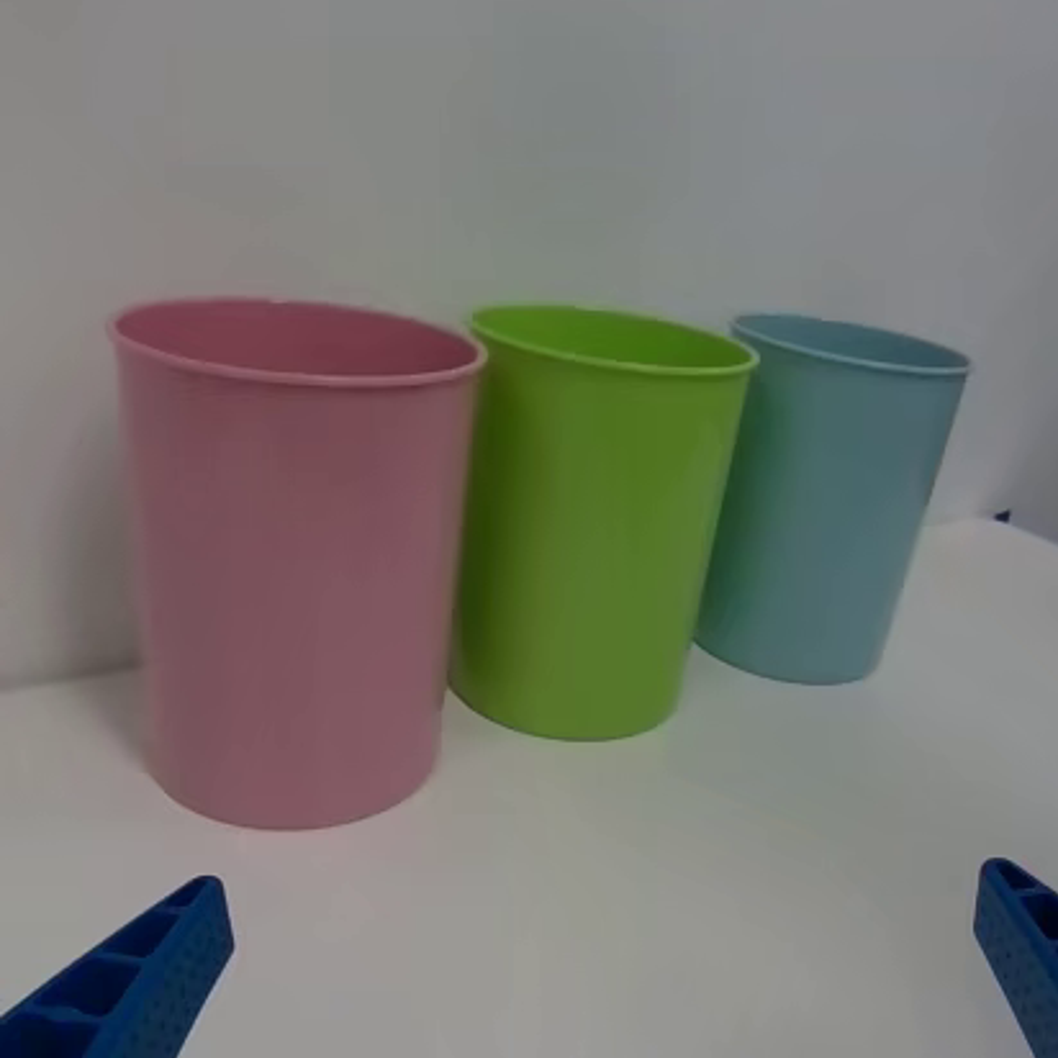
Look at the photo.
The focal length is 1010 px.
In the real world, the longest dimension of the pink bin at pixel [296, 520] is about 26.0 cm.
The span of the pink bin at pixel [296, 520] from edge to edge is 13.3 cm.
Comparing how far the light blue bin at pixel [835, 463] and the lime green bin at pixel [597, 481] are from the camera, the nearer is the lime green bin.
Along the camera's viewing axis, the pink bin at pixel [296, 520] is 40.4 cm out.
